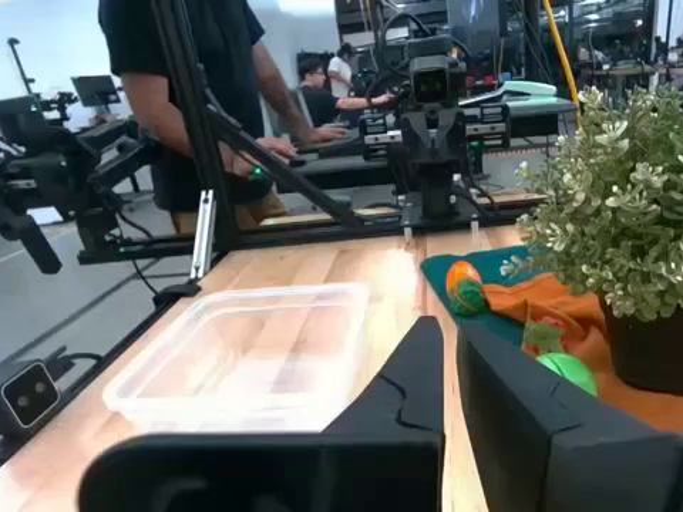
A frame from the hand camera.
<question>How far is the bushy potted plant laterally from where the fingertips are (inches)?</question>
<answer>Right by 6 inches.</answer>
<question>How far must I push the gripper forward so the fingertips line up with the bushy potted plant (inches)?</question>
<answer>6 inches.</answer>
